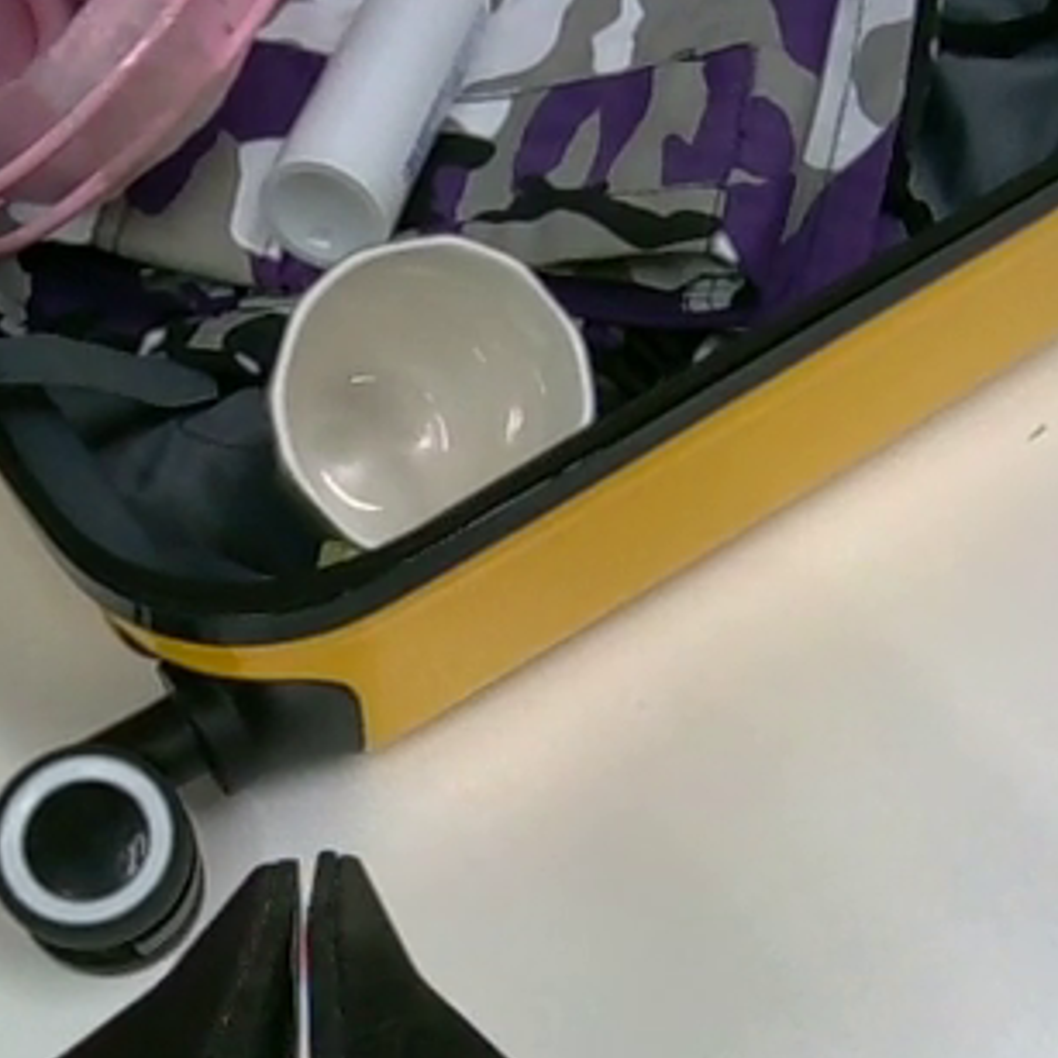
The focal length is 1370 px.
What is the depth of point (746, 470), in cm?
38.1
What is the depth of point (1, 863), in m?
0.349
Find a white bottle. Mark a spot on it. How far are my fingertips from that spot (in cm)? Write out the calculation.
Where the fingertips would meet: at (306, 886), depth: about 14.9 cm
White bottle: at (384, 80), depth: about 44.4 cm
Ahead = object depth - fingertip depth = 44.4 - 14.9 = 29.5 cm
Right of the fingertips: about 1.5 cm
Down from the fingertips: about -22.5 cm
Total distance = sqrt(ahead^2 + right^2 + down^2) = sqrt(29.5^2 + 1.5^2 + (-22.5)^2) = 37.1 cm
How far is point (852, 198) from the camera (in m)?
0.431
